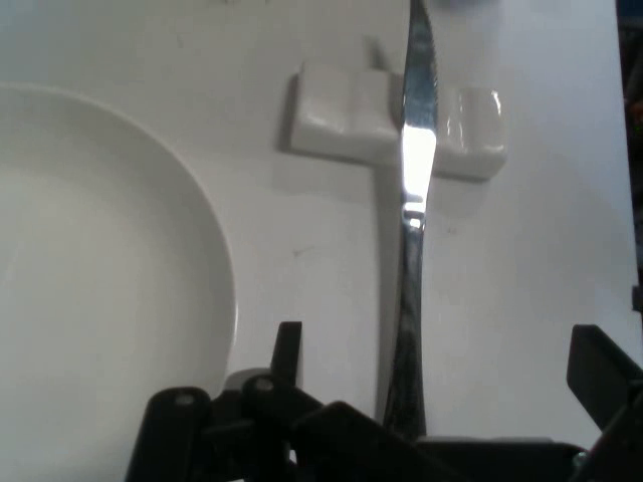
Camera-wise, the surface at (88, 448) or the surface at (398, 304), which is closer?
Answer: surface at (88, 448)
How far into the scene is the surface at (466, 94), counting from the camera, in centimeters? Leave out the unit.
Answer: 29.3
From this vantage point, how far off is the surface at (382, 445), in centimeters? Leave out the unit.
Answer: 10.3
distance from camera to the surface at (15, 345), in centimeters? Leave out the unit.
Answer: 22.9
The surface at (466, 301): more than 60 centimetres from the lens or not? (yes/no)
Answer: No
Estimate the distance from the camera to the surface at (131, 273). Give it in centimeters. Leave out the unit.
Answer: 24.3
Between the surface at (382, 445) and the surface at (88, 448), how far is it, in centimeters? Leave out the unit.
Answer: 15.3
